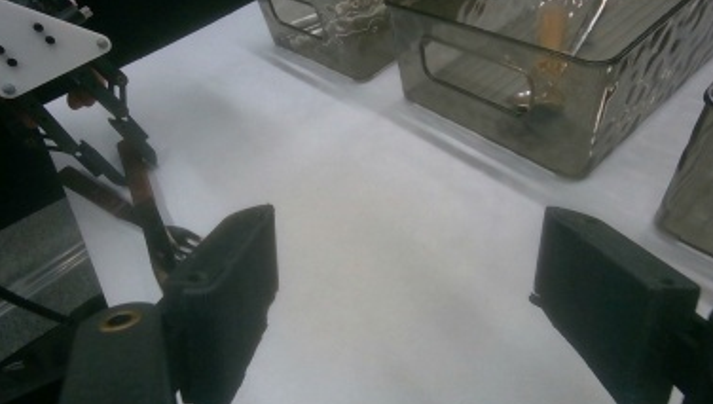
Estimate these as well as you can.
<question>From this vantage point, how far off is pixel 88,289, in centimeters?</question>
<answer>116 cm</answer>
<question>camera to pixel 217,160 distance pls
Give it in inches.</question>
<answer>13 in</answer>
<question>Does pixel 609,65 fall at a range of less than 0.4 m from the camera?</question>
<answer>yes</answer>
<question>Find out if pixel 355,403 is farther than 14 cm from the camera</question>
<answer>yes</answer>
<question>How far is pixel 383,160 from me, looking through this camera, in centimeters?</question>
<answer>28 cm</answer>
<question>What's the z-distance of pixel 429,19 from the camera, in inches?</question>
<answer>10 in</answer>
